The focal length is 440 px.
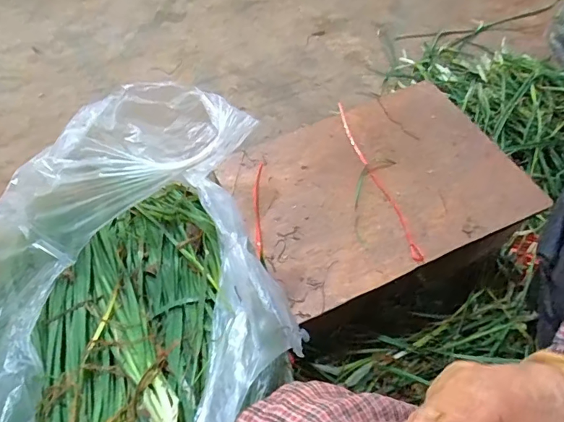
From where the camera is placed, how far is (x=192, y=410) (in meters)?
0.448

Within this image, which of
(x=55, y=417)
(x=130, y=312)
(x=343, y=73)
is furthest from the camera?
(x=343, y=73)

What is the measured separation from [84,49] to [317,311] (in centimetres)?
120.0

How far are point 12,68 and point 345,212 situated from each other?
123.4cm

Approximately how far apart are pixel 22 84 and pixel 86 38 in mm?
254

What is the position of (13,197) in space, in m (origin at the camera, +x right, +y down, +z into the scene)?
(-0.351, -0.017, 0.578)

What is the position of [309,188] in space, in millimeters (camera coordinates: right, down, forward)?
(44, -36, 717)

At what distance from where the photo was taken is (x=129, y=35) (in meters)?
1.418

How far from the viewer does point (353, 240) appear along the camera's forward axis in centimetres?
66.8

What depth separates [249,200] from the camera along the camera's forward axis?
0.707 m

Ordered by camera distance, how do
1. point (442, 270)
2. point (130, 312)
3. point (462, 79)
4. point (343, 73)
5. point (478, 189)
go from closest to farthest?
point (130, 312) < point (478, 189) < point (442, 270) < point (462, 79) < point (343, 73)

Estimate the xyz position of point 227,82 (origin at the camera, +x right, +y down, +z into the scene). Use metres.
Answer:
(-0.159, -0.377, 1.290)

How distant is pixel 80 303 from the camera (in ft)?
1.624

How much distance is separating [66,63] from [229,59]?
49.1cm

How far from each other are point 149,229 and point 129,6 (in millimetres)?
1113

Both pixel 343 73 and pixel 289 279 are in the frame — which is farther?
pixel 343 73

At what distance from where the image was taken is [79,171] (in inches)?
20.51

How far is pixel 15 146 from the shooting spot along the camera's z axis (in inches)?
45.94

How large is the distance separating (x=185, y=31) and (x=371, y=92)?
2.042 feet

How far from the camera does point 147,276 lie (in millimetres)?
559

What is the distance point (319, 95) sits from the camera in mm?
1219

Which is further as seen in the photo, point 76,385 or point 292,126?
point 292,126

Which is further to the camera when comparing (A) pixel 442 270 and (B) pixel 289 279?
(A) pixel 442 270
